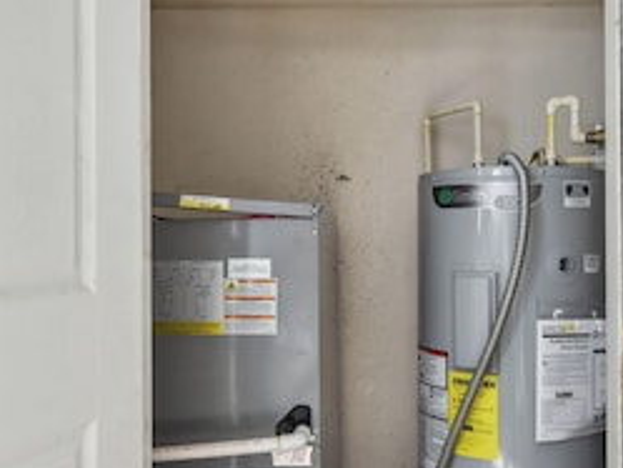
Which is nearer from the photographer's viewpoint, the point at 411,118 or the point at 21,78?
the point at 21,78

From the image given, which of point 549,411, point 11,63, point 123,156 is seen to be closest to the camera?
point 11,63

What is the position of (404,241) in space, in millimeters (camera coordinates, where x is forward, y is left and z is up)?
(2332, -287, -24)

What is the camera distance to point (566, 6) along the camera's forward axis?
2227 mm

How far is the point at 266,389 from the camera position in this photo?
1.67 m

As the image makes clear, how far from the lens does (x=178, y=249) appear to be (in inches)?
65.4

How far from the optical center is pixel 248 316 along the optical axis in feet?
5.45

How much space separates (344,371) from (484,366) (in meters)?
0.70

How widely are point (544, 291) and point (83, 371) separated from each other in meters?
1.08

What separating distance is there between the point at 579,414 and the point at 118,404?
1091 millimetres

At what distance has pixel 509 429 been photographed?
1733 mm

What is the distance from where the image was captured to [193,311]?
1671mm

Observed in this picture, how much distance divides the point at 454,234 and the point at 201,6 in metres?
1.08

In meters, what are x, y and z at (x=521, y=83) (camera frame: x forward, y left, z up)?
(2.27, -0.63, 0.45)

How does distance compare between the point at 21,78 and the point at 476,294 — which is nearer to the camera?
the point at 21,78

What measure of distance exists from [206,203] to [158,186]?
85cm

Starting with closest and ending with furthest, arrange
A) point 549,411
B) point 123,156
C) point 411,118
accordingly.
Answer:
1. point 123,156
2. point 549,411
3. point 411,118

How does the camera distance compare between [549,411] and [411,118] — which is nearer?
[549,411]

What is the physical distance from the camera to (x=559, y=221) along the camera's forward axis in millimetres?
1722

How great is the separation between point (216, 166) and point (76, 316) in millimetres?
1453

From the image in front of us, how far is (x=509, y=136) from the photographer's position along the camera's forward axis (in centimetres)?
228

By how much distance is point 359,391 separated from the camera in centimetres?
235

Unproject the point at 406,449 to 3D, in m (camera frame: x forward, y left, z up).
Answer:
(2.32, -0.29, -0.65)
